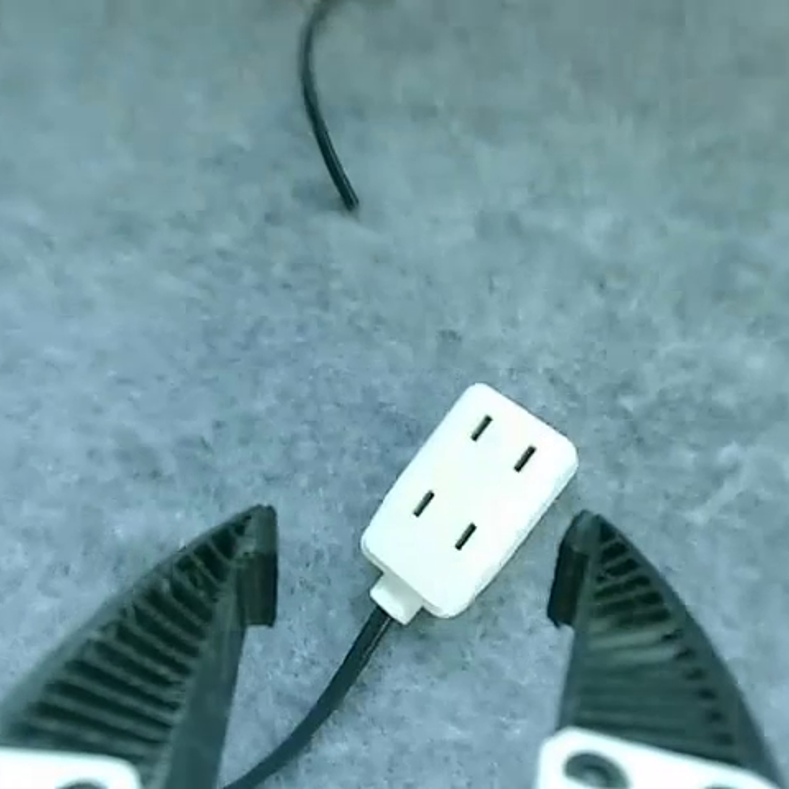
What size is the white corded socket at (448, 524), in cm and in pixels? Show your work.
Real span ≈ 5.6 cm
Opposite edges: (385, 609), (531, 416)
Apparent span = sqrt((531 - 385)^2 + (609 - 416)^2) = 242 px
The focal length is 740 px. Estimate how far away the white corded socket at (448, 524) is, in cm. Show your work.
Distance = focal length * real span / apparent span = 740 * 5.6 / 242 = 17.1 cm
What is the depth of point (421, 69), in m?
0.23
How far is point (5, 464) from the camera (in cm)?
22.6
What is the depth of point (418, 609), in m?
0.18
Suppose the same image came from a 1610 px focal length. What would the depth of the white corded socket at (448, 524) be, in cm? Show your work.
Distance = focal length * real span / apparent span = 1610 * 5.6 / 242 = 37.3 cm
